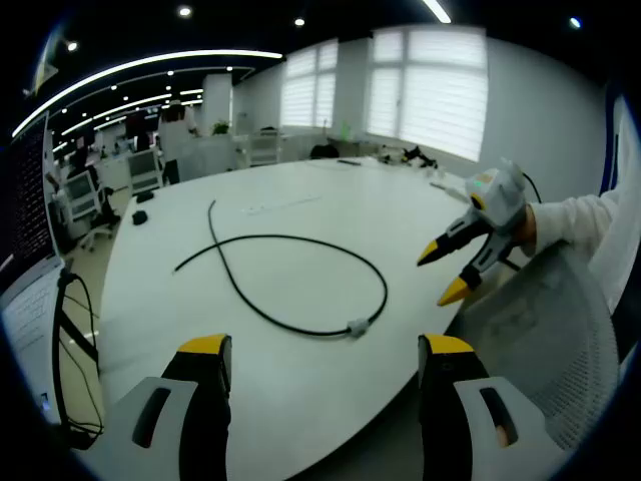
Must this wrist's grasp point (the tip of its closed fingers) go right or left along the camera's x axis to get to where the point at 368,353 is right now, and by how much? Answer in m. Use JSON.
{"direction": "right", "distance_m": 0.056}

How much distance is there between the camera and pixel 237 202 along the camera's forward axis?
1.791 feet

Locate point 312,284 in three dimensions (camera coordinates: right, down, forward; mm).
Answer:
(-16, 69, 342)

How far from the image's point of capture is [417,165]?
4.069ft

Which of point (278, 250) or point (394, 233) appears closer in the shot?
point (278, 250)

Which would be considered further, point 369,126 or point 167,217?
point 369,126

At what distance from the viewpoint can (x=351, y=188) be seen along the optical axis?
70.7 centimetres

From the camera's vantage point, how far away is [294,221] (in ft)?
1.616

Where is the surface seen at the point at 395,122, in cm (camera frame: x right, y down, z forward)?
(92.3, -151.8, 228.6)

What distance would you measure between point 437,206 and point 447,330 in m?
0.535

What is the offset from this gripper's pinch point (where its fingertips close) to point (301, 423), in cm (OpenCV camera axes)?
(-2.6, 13.8, 5.0)

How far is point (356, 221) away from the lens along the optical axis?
0.523m

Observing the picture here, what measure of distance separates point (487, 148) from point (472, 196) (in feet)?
7.253

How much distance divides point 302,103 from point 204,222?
3.855 metres

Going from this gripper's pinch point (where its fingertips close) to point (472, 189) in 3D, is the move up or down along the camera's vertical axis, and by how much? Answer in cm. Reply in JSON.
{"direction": "up", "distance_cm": 12.2}

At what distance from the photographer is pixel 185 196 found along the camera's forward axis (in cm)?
55.4

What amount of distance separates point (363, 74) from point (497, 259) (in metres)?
3.183

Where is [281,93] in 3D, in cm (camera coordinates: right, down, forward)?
(-87.1, -315.7, 366.1)

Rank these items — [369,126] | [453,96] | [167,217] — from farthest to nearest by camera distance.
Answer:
[369,126] → [453,96] → [167,217]

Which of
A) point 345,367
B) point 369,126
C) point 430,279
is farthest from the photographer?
point 369,126

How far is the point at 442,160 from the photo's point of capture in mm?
1582

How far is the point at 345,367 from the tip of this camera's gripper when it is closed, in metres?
0.153

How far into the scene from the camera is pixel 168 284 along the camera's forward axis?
0.951 ft

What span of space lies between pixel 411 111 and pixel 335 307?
8.649 feet

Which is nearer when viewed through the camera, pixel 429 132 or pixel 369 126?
pixel 429 132

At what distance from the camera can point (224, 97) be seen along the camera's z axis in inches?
158.43
